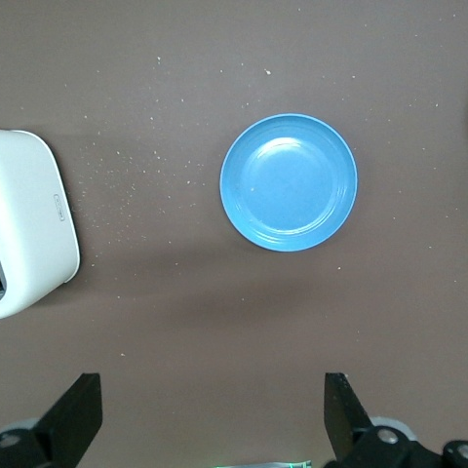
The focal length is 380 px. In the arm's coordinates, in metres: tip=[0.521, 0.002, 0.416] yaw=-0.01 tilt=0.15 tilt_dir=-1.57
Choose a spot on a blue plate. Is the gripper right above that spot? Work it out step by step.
Blue plate: at (288, 179)
Spot straight below the gripper: (230, 217)
Error right in the image ≈ 0.086 m
Error up in the image ≈ 0.051 m
Image right, in the arm's axes = (cos(yaw), sin(yaw)) = (cos(-0.01), sin(-0.01)) = (1.000, -0.010)
Image up, in the arm's axes = (-sin(yaw), cos(yaw)) = (0.010, 1.000)
Move = error right × image right + error up × image up = 0.086 × (1.000, -0.010) + 0.051 × (0.010, 1.000) = (0.087, 0.050) m
Target = tip + move = (0.521, 0.002) + (0.087, 0.050) = (0.608, 0.052) m
Length of the move = √(0.087² + 0.050²) = 0.100 m
Lined up (within 0.02 m)? 0.100 ≥ 0.02, so no
